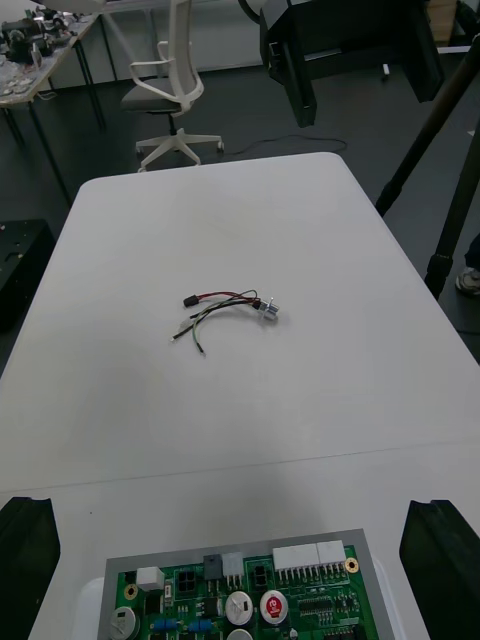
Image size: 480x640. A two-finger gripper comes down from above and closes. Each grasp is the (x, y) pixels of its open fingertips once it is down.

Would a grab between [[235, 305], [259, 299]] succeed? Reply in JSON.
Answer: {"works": false, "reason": "slips"}

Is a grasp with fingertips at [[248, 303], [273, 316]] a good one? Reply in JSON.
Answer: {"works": false, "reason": "too_narrow"}

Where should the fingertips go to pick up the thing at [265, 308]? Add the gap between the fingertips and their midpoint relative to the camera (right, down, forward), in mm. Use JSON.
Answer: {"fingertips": [[242, 310], [251, 294]], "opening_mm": 43, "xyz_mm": [22, -32, 692]}

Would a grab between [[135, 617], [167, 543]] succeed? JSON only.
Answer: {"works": false, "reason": "blocked"}

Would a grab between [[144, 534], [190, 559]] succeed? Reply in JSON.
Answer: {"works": false, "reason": "misses"}

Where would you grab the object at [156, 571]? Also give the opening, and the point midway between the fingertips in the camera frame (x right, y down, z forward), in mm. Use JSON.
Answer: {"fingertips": [[150, 608], [152, 552]], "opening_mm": 34, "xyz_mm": [-58, 182, 273]}

